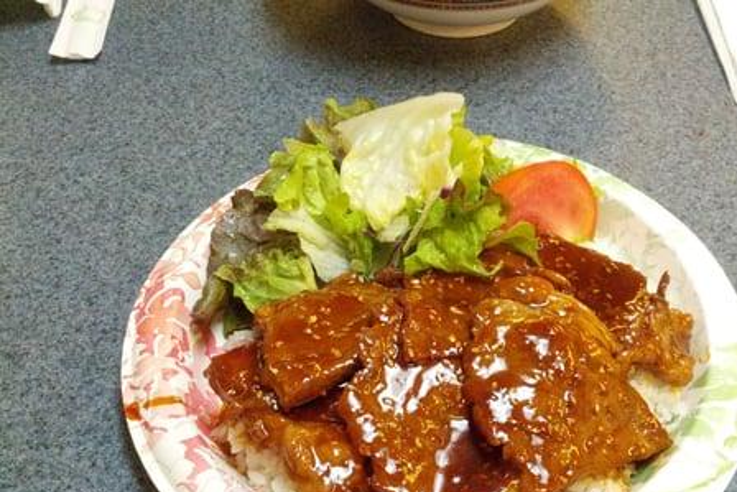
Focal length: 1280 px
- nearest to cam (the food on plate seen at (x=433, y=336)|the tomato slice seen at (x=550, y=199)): The food on plate
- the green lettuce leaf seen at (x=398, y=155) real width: 5 cm
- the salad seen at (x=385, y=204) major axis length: 17 cm
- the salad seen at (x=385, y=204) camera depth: 59 cm
